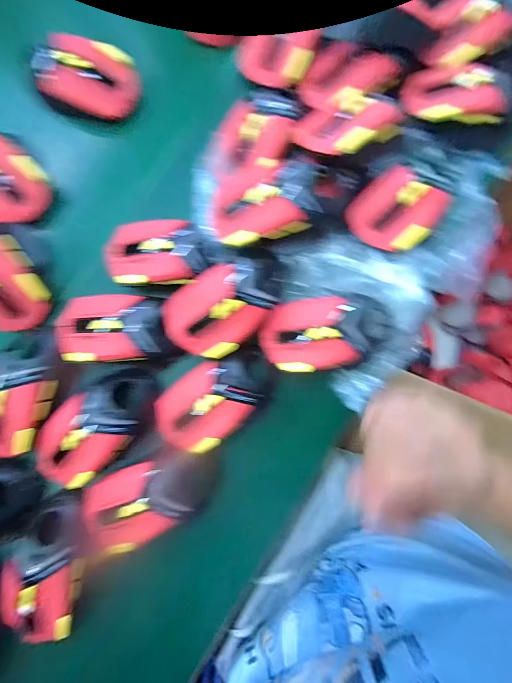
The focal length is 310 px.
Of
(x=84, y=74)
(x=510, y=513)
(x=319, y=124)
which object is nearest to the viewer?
(x=510, y=513)

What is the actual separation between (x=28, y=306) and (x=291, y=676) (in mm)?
378

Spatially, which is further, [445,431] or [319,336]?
[319,336]

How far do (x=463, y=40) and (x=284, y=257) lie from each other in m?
0.289

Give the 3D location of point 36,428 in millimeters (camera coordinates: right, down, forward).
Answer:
(-194, 77, 271)

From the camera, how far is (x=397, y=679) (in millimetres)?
186

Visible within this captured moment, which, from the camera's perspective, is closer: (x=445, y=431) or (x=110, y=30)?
(x=445, y=431)

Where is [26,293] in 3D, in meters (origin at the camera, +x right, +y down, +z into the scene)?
(-0.211, -0.045, 0.282)

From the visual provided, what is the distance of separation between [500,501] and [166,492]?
27.5 centimetres

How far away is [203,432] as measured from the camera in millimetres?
274

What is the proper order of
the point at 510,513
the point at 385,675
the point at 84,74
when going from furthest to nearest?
the point at 84,74 > the point at 510,513 > the point at 385,675

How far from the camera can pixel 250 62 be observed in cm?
30.6

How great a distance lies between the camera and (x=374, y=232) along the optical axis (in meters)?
0.281

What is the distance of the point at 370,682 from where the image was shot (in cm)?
19.2

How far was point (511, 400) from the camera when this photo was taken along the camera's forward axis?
52.7 centimetres

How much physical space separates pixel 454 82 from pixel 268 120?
0.187m

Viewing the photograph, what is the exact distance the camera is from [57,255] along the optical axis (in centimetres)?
31.5

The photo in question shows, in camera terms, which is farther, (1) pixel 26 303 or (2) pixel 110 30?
(2) pixel 110 30

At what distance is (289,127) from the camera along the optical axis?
0.929 ft

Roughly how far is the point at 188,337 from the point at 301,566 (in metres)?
0.291

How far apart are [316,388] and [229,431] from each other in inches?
3.62

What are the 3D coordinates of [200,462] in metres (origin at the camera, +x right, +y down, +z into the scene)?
(-0.052, 0.114, 0.289)

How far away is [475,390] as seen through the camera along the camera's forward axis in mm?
557
